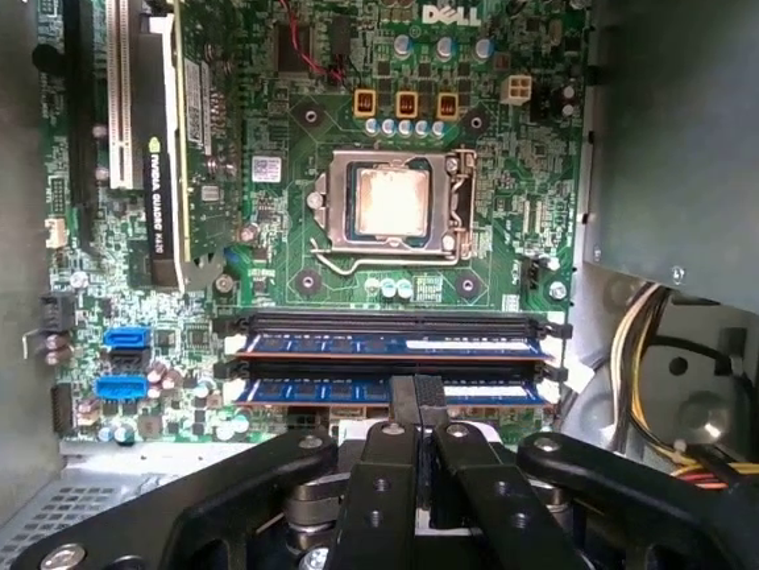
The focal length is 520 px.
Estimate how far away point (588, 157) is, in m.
0.246
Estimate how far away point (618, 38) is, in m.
0.226
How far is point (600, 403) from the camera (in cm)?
26.9
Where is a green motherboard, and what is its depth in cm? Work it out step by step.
Position in the image: (363, 140)
Edges: (48, 189), (575, 189)
Apparent size = 575 − 48 = 527 px
Real size ≈ 24.2 cm
Distance = focal length × real size / apparent size = 520 × 24.2 / 527 = 23.9 cm
